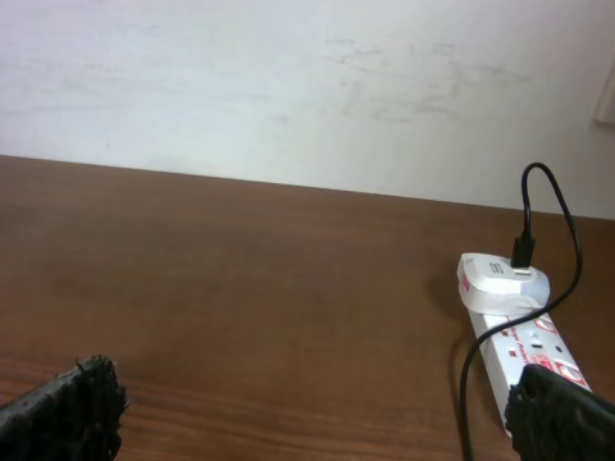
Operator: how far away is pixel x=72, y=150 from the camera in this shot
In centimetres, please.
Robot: I'd say 64.5 cm.
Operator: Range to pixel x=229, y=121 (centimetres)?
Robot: Around 59.6 cm.
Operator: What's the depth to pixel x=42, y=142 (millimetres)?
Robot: It's about 644 mm away.
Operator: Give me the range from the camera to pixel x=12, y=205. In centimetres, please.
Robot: Approximately 52.4 cm.
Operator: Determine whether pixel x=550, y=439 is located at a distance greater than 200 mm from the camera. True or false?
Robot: false
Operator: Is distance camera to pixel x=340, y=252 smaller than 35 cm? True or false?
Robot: false
